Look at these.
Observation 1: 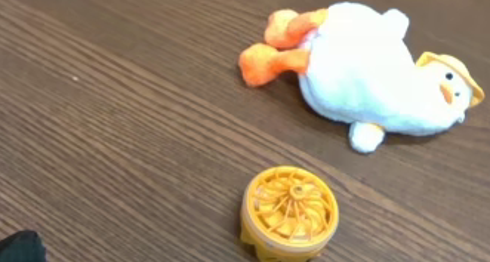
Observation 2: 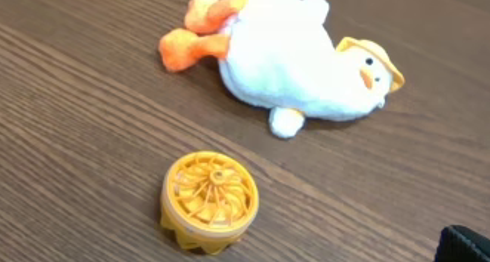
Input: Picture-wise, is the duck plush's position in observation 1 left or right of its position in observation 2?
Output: Right.
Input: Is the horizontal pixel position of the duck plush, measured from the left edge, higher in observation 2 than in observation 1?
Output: No.
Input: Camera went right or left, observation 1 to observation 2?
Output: Right.
